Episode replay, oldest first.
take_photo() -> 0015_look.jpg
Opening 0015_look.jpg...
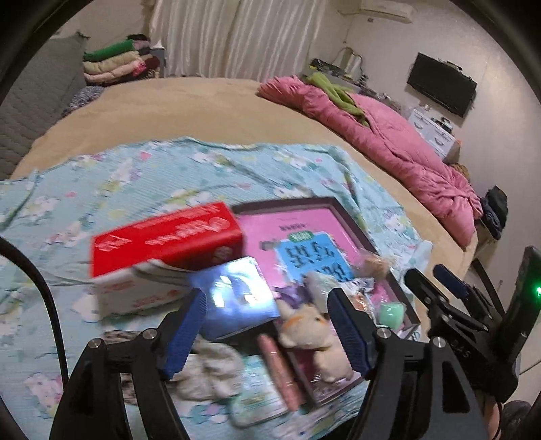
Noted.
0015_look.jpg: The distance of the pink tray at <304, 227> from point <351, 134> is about 0.629 m.
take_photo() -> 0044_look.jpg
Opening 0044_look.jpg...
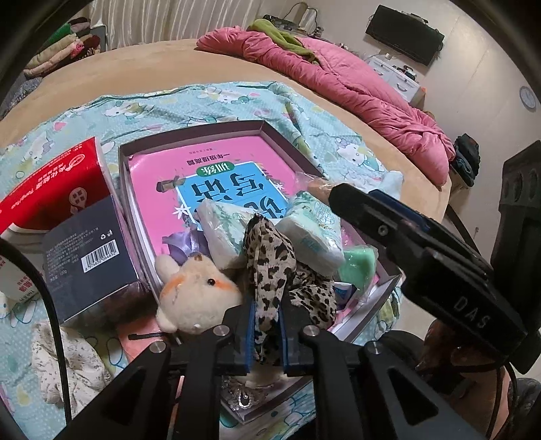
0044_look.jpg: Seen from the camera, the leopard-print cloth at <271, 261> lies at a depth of 0.104 m.
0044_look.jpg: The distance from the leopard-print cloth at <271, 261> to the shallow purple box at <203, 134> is 0.237 m.
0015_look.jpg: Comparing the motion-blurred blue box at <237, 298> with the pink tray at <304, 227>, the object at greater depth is the pink tray.
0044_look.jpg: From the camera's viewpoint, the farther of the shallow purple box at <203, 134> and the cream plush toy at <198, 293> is the shallow purple box.
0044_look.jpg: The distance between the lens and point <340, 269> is 0.191 m.
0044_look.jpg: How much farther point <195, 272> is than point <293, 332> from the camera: 0.042 m.
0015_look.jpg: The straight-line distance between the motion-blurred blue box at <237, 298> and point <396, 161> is 0.764 m.
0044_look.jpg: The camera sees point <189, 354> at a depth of 0.068 m.
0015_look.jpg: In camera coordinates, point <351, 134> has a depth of 0.747 m.
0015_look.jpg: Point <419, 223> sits 0.504 m from the camera.
